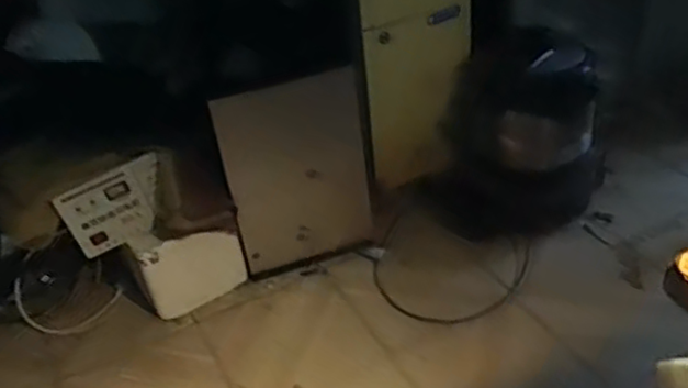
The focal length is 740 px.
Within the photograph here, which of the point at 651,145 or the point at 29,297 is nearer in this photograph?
the point at 29,297

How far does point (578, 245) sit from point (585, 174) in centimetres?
16.3

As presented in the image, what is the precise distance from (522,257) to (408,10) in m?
0.595

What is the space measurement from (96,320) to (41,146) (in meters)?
0.408

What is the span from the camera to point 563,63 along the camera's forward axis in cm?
156.9

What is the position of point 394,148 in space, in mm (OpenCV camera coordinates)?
(120, -106, 1770)

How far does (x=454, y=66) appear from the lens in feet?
5.745

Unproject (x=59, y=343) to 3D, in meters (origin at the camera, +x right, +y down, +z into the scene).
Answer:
(-0.612, 0.322, 1.599)

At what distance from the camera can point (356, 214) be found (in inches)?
64.47

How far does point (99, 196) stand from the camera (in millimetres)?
1426

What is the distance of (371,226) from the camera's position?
5.602 feet

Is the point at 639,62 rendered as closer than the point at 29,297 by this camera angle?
No

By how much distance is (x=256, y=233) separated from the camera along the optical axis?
62.46 inches

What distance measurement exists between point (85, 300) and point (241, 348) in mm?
429

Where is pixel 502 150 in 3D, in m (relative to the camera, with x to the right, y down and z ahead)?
(0.352, -0.097, 1.655)

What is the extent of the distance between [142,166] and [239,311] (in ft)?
1.253

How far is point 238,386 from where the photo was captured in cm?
138.1

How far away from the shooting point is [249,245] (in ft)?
5.247

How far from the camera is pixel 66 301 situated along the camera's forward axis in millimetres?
1702

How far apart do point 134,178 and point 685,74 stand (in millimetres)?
1328
